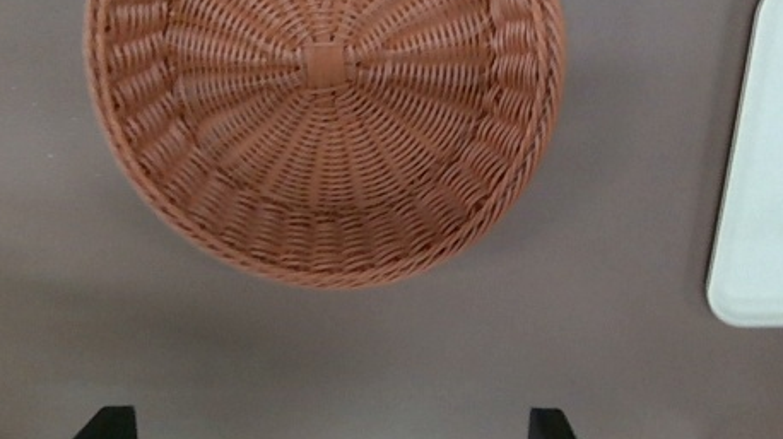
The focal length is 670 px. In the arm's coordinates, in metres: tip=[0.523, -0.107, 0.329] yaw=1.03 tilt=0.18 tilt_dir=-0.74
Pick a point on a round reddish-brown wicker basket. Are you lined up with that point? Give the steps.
Round reddish-brown wicker basket: at (327, 33)
Going straight down, the gripper lands at: (383, 127)
Error right in the image ≈ -0.036 m
Error up in the image ≈ 0.064 m
Image right, in the arm's axes = (cos(yaw), sin(yaw)) = (cos(1.03), sin(1.03)) = (0.515, 0.857)
Image up, in the arm's axes = (-sin(yaw), cos(yaw)) = (-0.857, 0.515)
Move = error right * image right + error up * image up = -0.036 * (0.515, 0.857) + 0.064 * (-0.857, 0.515) = (-0.073, 0.002) m
New position = tip + move = (0.523, -0.107) + (-0.073, 0.002) = (0.450, -0.105) m
Length of the move = sqrt((-0.073)^2 + 0.002^2) = 0.073 m
Lined up (within 0.02 m)? 0.073 >= 0.02, so no
